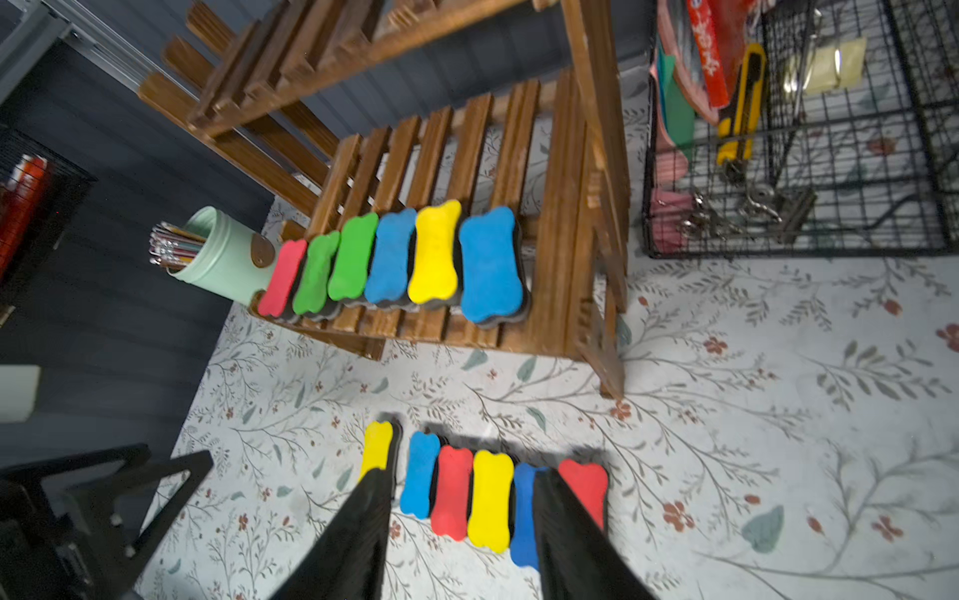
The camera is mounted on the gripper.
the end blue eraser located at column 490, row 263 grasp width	1.5 in.
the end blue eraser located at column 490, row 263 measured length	2.8 in.
